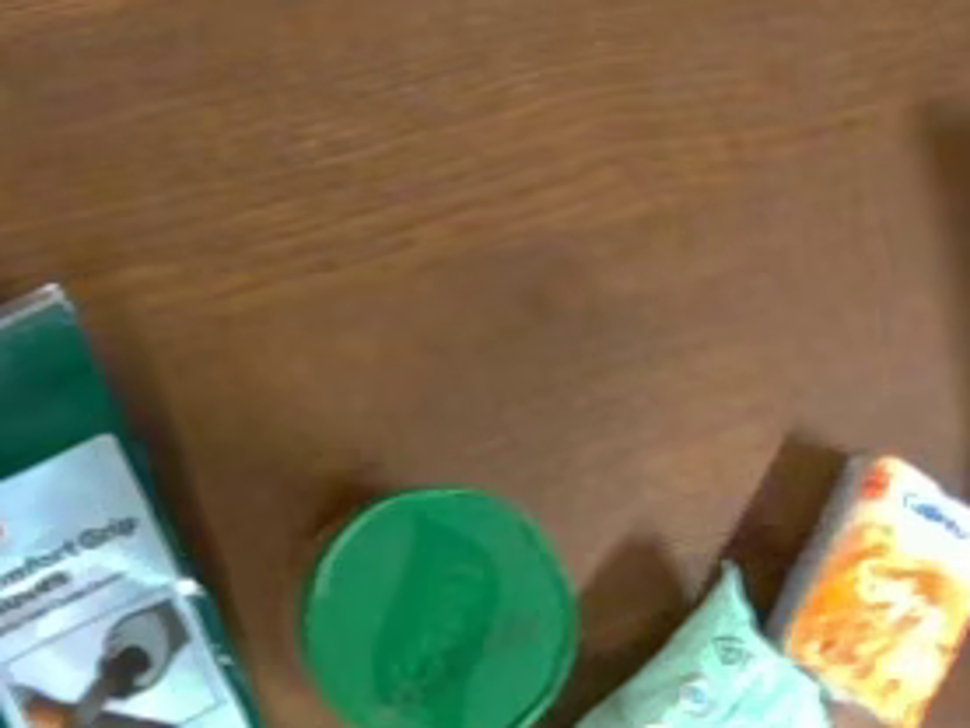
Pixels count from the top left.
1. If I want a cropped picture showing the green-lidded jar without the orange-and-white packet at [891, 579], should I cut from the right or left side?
Right
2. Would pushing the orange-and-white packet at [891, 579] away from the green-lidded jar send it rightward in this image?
Yes
